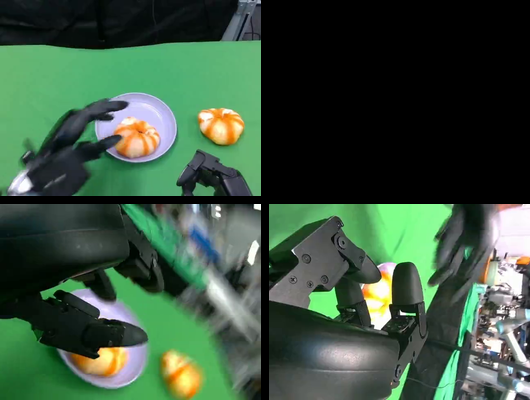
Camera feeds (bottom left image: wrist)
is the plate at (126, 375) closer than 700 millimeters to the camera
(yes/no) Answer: yes
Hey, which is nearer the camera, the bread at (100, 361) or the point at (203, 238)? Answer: the bread at (100, 361)
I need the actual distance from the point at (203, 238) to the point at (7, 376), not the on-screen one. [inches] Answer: 40.3 inches
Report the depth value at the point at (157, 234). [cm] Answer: 80.9 centimeters
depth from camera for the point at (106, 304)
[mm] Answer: 360 millimeters
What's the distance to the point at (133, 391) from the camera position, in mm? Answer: 267 millimeters
